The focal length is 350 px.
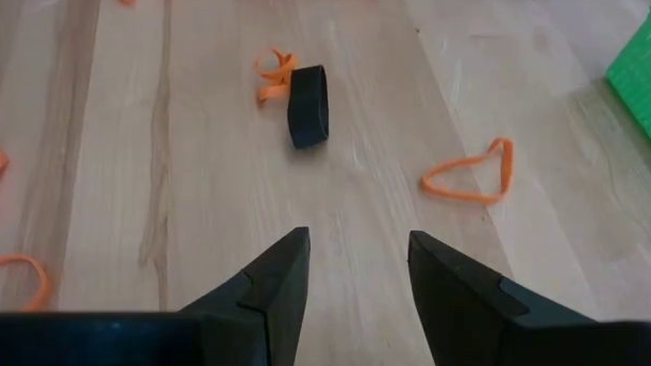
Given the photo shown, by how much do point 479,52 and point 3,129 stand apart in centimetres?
32.6

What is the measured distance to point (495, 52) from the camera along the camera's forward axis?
28.0 centimetres

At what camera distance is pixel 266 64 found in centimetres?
24.1

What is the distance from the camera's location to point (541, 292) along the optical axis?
0.195 metres

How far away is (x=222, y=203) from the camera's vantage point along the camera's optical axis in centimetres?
19.3

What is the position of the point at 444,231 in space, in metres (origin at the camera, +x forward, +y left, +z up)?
(0.203, -0.070, -0.029)

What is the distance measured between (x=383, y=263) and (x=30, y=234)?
0.595 feet

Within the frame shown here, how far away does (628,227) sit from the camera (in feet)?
0.729

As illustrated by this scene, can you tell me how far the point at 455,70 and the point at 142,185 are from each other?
0.233 metres

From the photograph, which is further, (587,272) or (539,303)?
(587,272)

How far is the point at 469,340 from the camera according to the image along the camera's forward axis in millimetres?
69

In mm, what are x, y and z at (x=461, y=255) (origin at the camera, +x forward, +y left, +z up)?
(86, -34, -18)

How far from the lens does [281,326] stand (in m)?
0.068

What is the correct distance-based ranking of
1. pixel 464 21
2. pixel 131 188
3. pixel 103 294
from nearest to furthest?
pixel 103 294 → pixel 131 188 → pixel 464 21

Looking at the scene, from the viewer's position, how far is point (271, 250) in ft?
0.282

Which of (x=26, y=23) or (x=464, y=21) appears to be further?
(x=464, y=21)

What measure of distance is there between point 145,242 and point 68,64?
134 millimetres

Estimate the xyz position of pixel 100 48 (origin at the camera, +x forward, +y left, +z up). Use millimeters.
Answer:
(228, 149, 89)

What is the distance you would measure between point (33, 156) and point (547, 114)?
338 mm

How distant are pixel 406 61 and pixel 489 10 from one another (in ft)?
0.376

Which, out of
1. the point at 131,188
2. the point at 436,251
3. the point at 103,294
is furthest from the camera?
the point at 131,188

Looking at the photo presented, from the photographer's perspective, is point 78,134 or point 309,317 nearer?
point 309,317

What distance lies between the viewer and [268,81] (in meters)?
0.233
